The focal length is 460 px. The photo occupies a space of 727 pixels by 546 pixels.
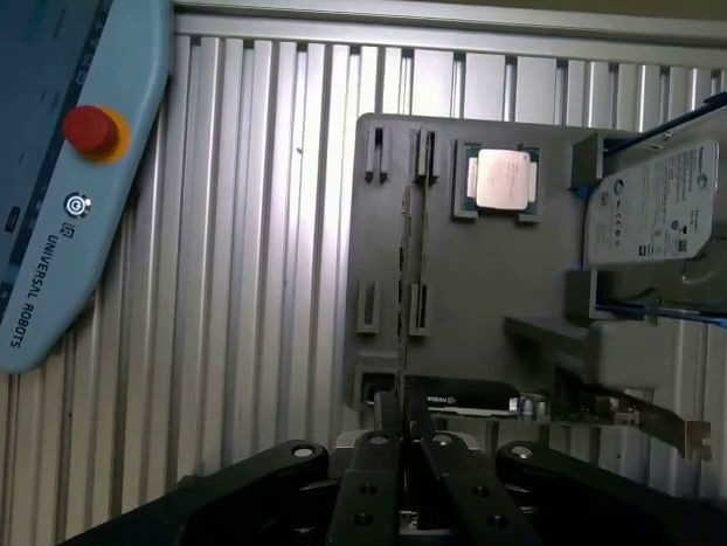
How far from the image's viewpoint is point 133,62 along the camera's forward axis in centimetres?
30.7

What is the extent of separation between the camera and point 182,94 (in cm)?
34.5

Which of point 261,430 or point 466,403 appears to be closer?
point 466,403

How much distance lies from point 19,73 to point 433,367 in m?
0.354

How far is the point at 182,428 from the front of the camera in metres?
0.341

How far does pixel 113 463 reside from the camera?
341 millimetres

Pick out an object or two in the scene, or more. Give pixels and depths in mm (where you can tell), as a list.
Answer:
- tray (482, 284): 339 mm
- ram (406, 273)

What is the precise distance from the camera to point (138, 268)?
342mm

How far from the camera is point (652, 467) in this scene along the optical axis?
1.136 feet

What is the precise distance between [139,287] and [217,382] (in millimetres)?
92

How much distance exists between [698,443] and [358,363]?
20.2cm

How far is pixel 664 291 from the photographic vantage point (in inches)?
9.82

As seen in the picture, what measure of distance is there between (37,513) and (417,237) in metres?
0.350

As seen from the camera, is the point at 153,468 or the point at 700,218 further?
the point at 153,468

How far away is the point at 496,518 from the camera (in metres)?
0.076

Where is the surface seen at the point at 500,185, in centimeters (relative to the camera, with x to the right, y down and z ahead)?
(9.7, -6.2, 32.6)

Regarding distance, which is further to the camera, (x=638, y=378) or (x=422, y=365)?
(x=422, y=365)

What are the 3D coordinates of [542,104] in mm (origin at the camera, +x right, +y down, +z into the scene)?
(137, -128, 349)
